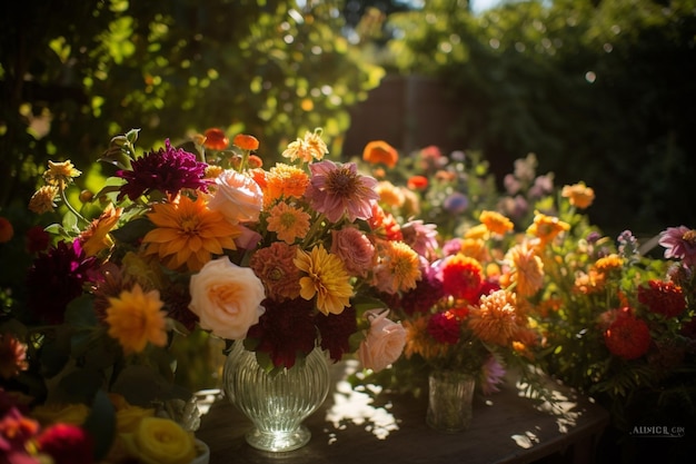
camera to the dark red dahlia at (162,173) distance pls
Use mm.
958 millimetres

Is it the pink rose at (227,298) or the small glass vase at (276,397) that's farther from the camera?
the small glass vase

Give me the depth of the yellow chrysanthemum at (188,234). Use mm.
947 millimetres

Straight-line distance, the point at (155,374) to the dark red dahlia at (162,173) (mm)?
214 millimetres

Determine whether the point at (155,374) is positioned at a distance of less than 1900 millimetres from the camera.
yes

